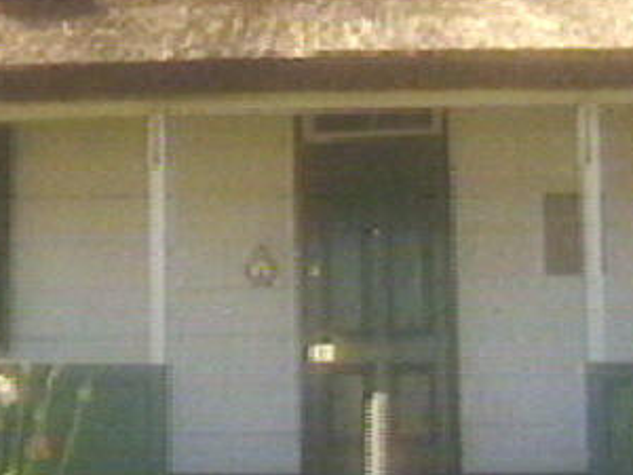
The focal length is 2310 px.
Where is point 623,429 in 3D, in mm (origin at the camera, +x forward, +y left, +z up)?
(10967, -1438, -899)

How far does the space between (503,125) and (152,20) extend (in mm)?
2528

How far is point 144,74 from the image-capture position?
36.3 ft

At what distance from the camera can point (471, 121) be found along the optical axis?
1299 cm

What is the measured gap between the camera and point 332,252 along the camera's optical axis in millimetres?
13110

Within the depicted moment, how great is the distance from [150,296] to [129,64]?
1367 mm

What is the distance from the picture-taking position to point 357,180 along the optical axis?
13106 mm

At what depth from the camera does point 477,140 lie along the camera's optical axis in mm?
13010

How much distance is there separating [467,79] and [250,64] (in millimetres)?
1039

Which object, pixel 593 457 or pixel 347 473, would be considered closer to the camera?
pixel 593 457

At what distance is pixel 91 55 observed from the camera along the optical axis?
11.1 meters

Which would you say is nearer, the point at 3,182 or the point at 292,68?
the point at 292,68

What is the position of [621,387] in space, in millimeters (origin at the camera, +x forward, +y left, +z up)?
(10985, -1431, -703)

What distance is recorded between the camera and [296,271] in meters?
13.0

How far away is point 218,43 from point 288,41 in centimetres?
34

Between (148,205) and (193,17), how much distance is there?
5.46 feet

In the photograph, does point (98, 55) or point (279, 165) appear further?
point (279, 165)

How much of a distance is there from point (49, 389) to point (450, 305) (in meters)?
2.75

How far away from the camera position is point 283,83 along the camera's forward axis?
36.3 feet

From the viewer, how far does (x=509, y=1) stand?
443 inches

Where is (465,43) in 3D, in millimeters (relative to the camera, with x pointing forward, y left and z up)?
(10922, -700, 915)
